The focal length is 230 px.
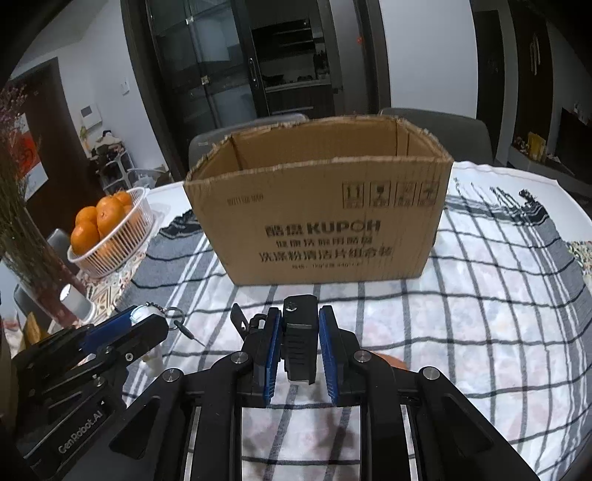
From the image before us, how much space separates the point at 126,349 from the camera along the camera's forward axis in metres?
0.09

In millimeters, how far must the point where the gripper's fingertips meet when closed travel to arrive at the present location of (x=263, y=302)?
138

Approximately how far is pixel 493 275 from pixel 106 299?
0.63m

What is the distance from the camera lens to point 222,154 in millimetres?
253

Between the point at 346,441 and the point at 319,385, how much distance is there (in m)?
0.06

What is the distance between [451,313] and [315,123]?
279 millimetres

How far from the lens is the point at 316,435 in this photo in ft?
0.50

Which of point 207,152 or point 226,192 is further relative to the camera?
point 207,152

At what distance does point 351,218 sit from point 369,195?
2.7cm

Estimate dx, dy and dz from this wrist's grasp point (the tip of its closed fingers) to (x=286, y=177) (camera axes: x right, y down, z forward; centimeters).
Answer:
(-1.1, -9.4, 3.5)

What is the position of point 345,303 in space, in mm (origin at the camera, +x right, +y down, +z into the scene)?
(50, 53, 243)

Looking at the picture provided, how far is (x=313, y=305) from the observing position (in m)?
0.12

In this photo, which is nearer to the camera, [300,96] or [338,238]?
[338,238]

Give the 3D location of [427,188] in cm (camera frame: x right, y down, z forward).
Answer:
(10.2, -5.3, 15.6)

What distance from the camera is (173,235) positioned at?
1.300 feet

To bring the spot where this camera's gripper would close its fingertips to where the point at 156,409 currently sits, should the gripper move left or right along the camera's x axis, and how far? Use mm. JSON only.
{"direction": "left", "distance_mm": 47}

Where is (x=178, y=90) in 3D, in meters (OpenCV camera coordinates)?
(-0.835, -1.130, 1.103)

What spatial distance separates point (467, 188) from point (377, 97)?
101.3 centimetres

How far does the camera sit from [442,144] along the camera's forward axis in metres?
0.47

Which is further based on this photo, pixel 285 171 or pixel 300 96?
pixel 300 96

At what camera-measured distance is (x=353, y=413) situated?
16.1 centimetres

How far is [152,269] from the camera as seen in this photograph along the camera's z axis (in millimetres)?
331

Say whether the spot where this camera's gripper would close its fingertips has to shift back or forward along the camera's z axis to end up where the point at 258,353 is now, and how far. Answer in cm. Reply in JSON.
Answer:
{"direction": "back", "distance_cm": 5.1}

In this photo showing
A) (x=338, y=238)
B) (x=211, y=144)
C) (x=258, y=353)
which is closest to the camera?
(x=258, y=353)

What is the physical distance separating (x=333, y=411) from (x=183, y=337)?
18.9 cm

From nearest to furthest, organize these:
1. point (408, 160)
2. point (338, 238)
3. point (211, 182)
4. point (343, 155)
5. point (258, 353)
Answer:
point (258, 353) → point (408, 160) → point (211, 182) → point (338, 238) → point (343, 155)

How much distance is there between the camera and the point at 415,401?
5.9cm
